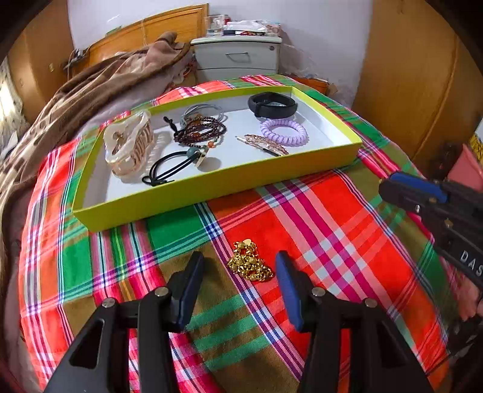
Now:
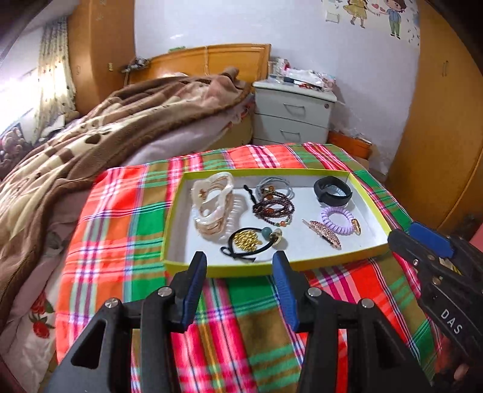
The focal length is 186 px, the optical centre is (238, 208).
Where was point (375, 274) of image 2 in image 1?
[346, 187]
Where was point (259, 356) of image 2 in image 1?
[198, 318]
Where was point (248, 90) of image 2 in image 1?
[188, 49]
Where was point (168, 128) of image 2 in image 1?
[105, 101]
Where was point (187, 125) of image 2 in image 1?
[124, 93]
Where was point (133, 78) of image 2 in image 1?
[75, 72]
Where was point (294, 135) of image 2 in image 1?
hidden
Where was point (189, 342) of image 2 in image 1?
hidden
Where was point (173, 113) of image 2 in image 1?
[110, 86]
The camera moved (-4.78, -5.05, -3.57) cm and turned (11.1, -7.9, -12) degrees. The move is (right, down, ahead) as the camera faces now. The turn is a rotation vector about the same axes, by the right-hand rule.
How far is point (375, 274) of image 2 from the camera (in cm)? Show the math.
Same point in image 1: (346, 187)
Lens distortion: too large to triangulate
Depth ≈ 17.7 cm
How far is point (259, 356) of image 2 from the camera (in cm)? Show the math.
Same point in image 1: (198, 318)
Lens distortion: too large to triangulate
Depth ≈ 12.7 cm
